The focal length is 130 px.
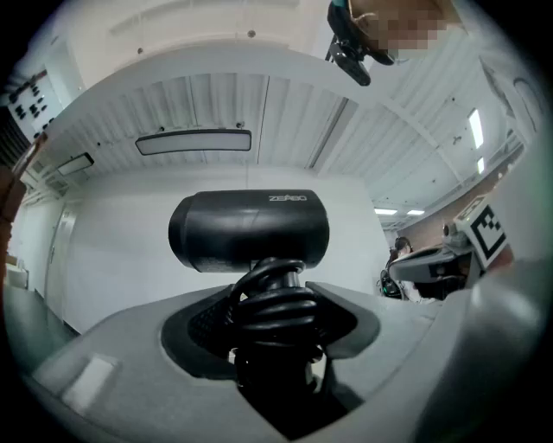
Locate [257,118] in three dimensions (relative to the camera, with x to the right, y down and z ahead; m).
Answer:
(-0.206, -1.099, 1.211)

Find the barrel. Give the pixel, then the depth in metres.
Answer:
[250,229], 0.099 metres

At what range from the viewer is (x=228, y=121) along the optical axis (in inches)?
46.88

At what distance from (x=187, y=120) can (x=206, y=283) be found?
170.1cm

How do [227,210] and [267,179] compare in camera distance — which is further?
[267,179]

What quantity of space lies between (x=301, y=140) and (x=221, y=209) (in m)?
1.785

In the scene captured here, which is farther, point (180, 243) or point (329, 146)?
point (329, 146)

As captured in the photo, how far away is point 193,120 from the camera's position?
3.563 feet

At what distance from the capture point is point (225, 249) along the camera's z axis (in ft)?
0.325

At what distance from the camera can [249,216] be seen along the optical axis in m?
0.100

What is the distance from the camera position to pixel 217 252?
0.325ft

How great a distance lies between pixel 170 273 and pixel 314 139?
2231mm

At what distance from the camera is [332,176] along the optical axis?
1.985m

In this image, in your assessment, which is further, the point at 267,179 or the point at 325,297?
the point at 267,179

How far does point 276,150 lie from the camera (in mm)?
1635

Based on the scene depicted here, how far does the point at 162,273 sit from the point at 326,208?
199.0cm

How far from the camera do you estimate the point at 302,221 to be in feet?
0.343

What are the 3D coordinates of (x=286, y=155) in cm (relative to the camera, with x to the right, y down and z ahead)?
(14.6, -90.1, 171.5)
